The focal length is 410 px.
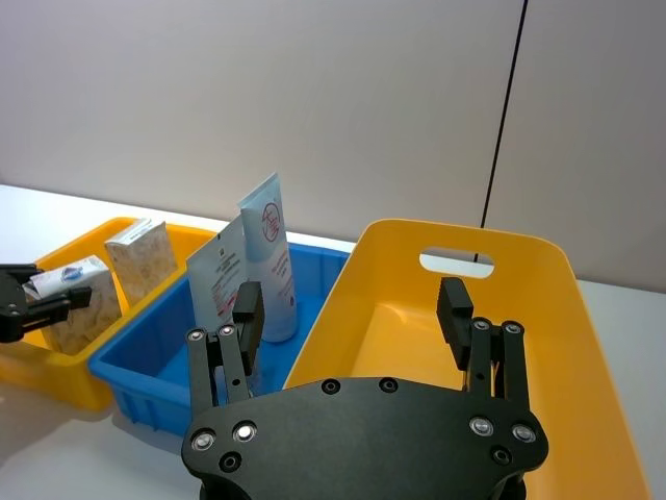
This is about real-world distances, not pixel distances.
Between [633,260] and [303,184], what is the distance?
450mm

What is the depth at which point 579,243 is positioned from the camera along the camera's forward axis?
52.3 cm

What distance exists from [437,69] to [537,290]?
26.7cm

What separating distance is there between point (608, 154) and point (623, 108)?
0.051m

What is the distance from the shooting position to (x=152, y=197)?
73.0cm

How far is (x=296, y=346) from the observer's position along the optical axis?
431 mm

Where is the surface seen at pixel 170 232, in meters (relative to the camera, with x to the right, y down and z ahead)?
(-0.216, -0.020, 0.536)

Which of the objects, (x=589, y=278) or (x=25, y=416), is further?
(x=589, y=278)

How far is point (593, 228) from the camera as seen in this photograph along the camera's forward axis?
506 millimetres

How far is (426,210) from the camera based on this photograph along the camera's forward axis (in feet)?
1.869

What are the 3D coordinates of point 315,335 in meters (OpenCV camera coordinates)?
(-0.014, 0.064, 0.297)

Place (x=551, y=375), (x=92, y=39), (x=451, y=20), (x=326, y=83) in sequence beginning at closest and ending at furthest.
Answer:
(x=551, y=375), (x=451, y=20), (x=326, y=83), (x=92, y=39)

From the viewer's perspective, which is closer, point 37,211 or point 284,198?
point 284,198

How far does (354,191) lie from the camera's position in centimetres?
59.0

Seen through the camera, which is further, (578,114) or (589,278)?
(589,278)

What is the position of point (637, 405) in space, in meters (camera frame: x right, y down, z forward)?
(0.287, 0.150, 0.384)

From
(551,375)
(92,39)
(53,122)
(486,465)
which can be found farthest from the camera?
(53,122)

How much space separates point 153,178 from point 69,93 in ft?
0.611

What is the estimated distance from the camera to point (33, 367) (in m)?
0.348

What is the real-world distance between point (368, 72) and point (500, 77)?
0.150 meters

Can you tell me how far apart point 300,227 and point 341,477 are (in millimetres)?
569

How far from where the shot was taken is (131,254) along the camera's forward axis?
0.418 metres

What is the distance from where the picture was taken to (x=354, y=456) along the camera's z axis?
0.105m
